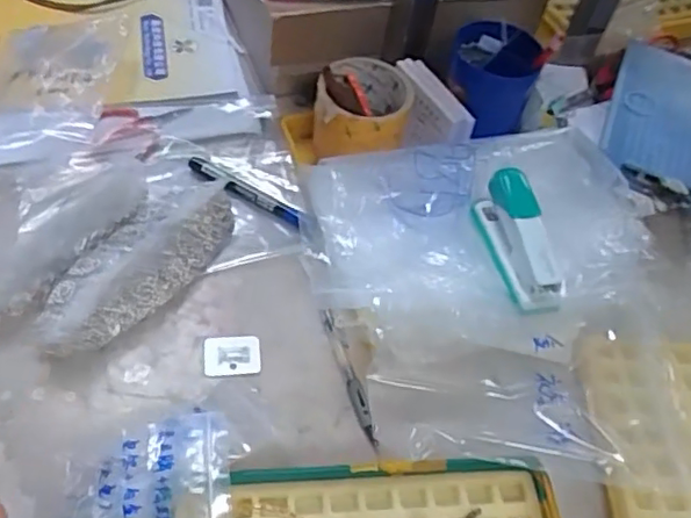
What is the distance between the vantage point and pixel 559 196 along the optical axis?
63.9 centimetres

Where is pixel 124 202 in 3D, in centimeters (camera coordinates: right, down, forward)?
(-20.0, -5.1, 60.8)

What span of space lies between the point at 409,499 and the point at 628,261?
0.264 m

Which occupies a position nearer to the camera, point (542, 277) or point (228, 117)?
point (542, 277)

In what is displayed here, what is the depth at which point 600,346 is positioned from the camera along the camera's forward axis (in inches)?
22.31

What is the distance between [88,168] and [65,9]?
10.56 inches

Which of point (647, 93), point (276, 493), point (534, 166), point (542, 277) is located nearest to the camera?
point (276, 493)

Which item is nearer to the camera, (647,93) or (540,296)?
(540,296)

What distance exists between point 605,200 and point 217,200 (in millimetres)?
360

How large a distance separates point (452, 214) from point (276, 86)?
9.30 inches

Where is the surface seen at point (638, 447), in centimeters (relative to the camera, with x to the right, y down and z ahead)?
(22.9, 14.7, 52.7)

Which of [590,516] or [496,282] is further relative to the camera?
[496,282]

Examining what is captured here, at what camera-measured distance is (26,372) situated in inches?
20.64

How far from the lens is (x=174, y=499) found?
1.433 feet

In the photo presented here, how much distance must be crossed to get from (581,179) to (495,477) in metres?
0.294

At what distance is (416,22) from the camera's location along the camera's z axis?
0.687 metres

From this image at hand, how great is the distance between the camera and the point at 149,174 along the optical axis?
2.123 ft

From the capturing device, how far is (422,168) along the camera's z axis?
23.86 inches

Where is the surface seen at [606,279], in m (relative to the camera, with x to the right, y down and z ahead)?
(0.216, 0.017, 0.557)

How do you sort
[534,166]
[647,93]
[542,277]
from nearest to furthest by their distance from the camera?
[542,277] < [534,166] < [647,93]

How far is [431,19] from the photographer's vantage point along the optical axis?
68.8 cm

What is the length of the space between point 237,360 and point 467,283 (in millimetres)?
196

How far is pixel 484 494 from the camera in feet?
1.608
